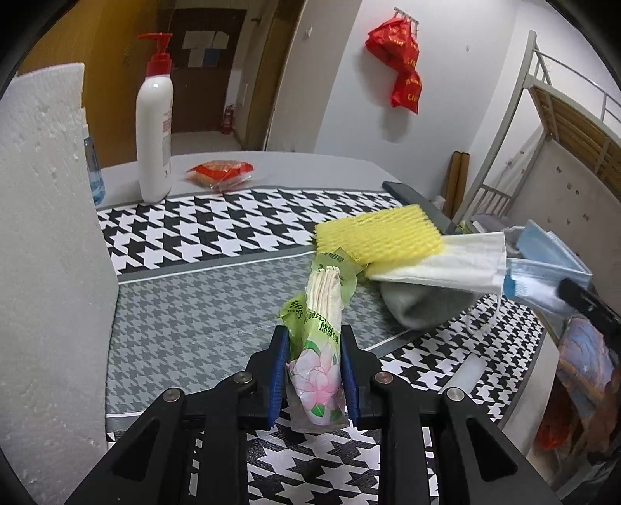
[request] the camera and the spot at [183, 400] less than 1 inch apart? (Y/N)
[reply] N
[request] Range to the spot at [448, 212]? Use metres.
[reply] 1.946 metres from the camera.
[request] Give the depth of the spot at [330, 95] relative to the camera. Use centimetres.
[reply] The spot at [330, 95] sits about 100.1 centimetres away.
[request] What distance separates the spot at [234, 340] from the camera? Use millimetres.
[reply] The camera is 145 millimetres from the spot at [234, 340].
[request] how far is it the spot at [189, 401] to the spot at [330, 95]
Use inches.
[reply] About 52.9 inches apart.
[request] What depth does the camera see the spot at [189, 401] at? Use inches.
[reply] 2.6 inches.
